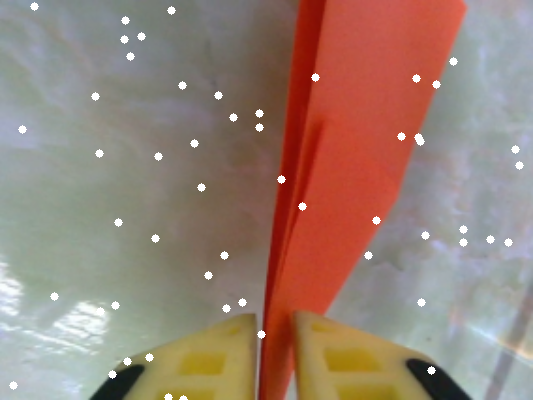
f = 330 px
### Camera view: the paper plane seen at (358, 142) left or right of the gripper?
Right.

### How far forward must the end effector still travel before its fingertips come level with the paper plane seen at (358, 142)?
75 mm.

